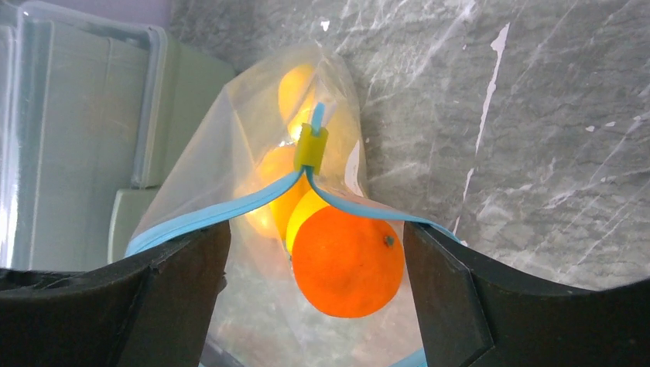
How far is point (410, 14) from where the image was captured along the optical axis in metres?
0.299

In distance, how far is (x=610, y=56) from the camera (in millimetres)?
217

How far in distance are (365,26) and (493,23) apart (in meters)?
0.118

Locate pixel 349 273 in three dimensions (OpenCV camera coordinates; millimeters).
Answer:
(16, 58, 216)

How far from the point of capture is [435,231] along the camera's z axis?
0.397ft

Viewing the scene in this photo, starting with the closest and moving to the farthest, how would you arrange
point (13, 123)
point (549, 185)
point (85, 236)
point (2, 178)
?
point (549, 185) → point (13, 123) → point (2, 178) → point (85, 236)

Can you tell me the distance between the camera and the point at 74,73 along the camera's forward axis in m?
0.308

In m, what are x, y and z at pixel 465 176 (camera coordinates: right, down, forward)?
(0.115, -0.006, 0.274)

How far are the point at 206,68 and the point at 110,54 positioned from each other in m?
0.096

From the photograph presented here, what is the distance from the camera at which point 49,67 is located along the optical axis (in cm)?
29.2

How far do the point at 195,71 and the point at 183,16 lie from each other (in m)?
0.203

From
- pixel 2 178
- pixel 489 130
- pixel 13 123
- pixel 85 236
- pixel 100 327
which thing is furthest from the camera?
pixel 85 236

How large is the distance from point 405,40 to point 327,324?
0.972 feet

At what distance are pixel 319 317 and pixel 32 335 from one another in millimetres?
339

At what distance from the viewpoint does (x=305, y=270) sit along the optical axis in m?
0.226

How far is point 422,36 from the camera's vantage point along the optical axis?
0.293 meters

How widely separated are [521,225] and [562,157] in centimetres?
5.7

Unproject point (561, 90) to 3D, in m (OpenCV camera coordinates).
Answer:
(0.168, -0.067, 0.234)

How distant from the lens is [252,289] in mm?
429

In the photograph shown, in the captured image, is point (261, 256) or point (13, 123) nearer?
point (13, 123)

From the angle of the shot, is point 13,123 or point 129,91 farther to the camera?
point 129,91

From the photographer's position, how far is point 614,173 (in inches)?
8.55

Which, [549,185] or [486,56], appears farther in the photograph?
[486,56]
